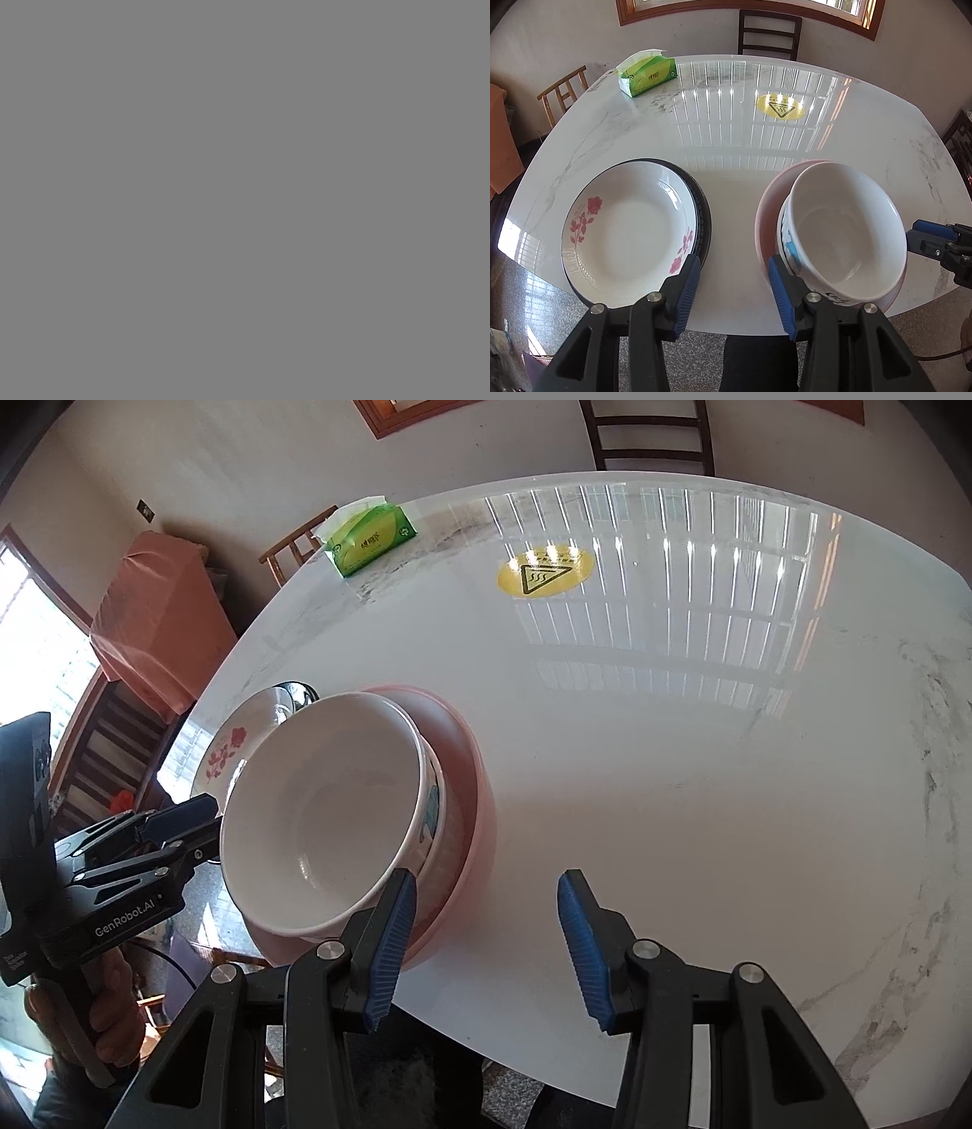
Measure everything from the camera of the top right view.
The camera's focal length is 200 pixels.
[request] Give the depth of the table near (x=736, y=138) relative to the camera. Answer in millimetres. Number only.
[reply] 303
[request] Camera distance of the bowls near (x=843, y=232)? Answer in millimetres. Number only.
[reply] 166
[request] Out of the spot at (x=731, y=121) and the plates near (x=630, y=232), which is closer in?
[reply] plates near (x=630, y=232)
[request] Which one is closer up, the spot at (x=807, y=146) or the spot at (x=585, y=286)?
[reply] spot at (x=585, y=286)
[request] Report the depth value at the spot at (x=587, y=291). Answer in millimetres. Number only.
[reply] 144
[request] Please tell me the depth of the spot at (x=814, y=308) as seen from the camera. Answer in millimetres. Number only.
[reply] 65
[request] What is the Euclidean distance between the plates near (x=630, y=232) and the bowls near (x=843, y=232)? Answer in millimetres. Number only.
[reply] 228
